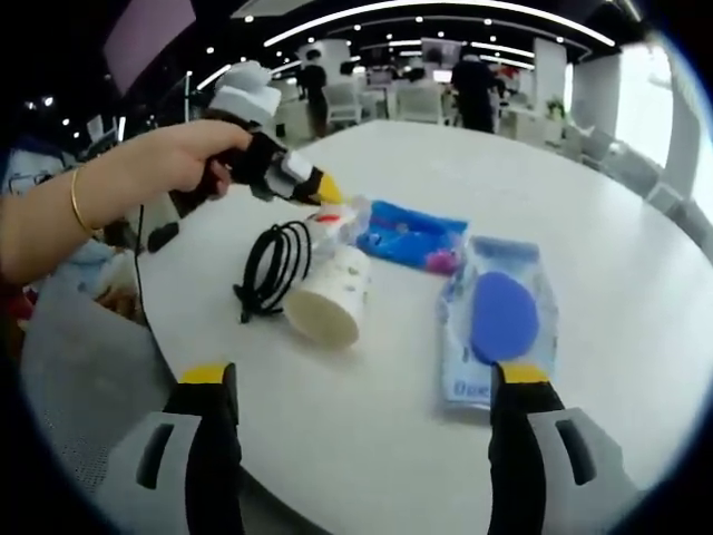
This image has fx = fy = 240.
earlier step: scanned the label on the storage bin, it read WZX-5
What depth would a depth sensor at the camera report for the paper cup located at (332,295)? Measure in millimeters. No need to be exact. 174 mm.
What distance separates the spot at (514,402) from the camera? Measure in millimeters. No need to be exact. 63 mm.
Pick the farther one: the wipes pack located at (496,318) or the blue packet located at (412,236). The blue packet.
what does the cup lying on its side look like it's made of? paper
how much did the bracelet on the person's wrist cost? i can't tell its price from a photo.
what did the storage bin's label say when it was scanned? WZX-5
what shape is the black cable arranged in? a loose coil of loops
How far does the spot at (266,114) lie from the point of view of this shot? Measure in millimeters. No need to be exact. 171 mm.
